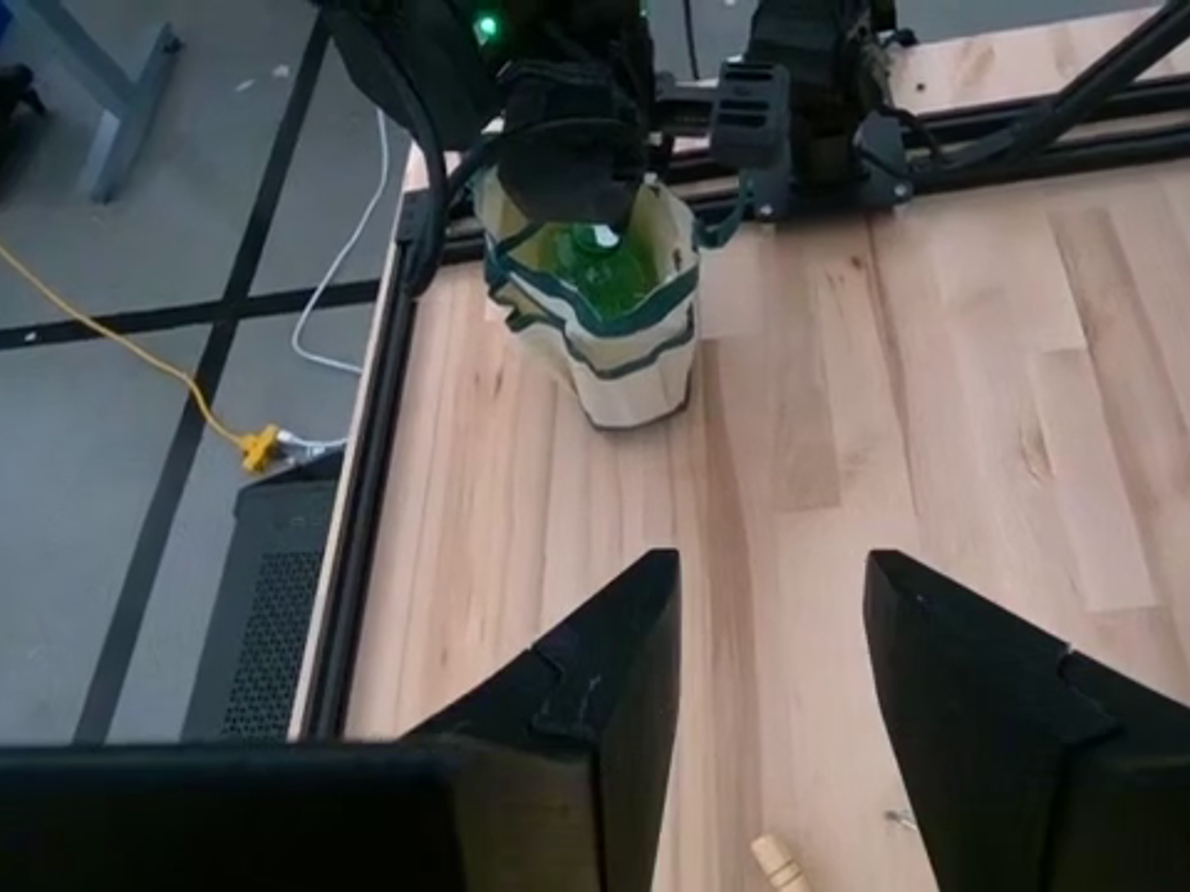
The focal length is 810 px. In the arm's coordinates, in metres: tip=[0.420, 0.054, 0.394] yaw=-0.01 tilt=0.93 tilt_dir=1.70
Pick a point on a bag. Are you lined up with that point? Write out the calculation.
Bag: pixel (618, 358)
Spot straight below the gripper: (864, 872)
Gap right in the picture ≈ -0.117 m
Gap up in the picture ≈ 0.275 m
Picture right, in the arm's axes = (cos(yaw), sin(yaw)) = (cos(-0.01), sin(-0.01)) = (1.000, -0.010)
Picture up, in the arm's axes = (-sin(yaw), cos(yaw)) = (0.010, 1.000)
Move = gap right × picture right + gap up × picture up = -0.117 × (1.000, -0.010) + 0.275 × (0.010, 1.000) = (-0.114, 0.276) m
Target = tip + move = (0.420, 0.054) + (-0.114, 0.276) = (0.306, 0.330) m
Length of the move = √((-0.114)² + 0.276²) = 0.299 m
Lined up (within 0.02 m)? 0.299 ≥ 0.02, so no
